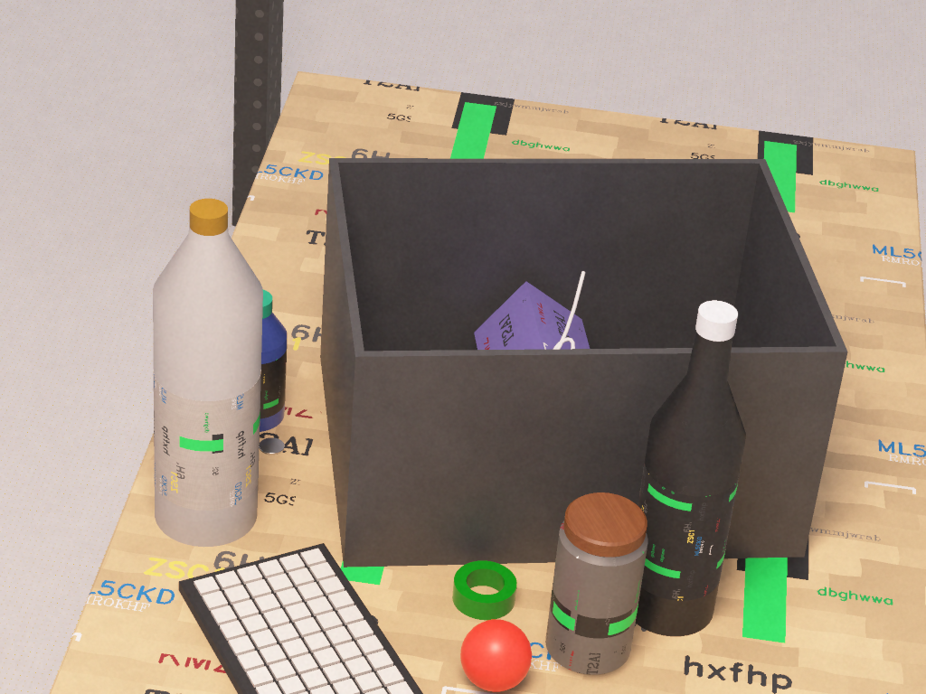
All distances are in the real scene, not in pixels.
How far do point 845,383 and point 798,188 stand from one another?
355 millimetres

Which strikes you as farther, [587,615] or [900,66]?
[900,66]

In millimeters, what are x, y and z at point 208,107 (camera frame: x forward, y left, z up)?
(4290, 481, 452)

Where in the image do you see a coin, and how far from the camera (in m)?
(271, 445), 2.036 m

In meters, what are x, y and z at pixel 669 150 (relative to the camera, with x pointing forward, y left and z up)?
(2.515, -0.229, 0.218)

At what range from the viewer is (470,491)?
1881 mm

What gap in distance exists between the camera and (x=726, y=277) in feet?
7.039

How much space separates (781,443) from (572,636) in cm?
24.8

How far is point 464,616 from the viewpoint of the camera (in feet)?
6.151

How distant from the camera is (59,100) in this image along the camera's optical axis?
14.015 ft

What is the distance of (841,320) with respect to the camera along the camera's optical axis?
2.268 metres

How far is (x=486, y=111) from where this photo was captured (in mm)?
2555

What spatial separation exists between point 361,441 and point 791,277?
0.415 meters

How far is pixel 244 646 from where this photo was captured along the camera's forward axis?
5.915 feet

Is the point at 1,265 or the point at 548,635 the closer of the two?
the point at 548,635

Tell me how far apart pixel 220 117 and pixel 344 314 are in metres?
2.449

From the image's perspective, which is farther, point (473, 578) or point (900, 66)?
point (900, 66)

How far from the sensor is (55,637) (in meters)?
3.102
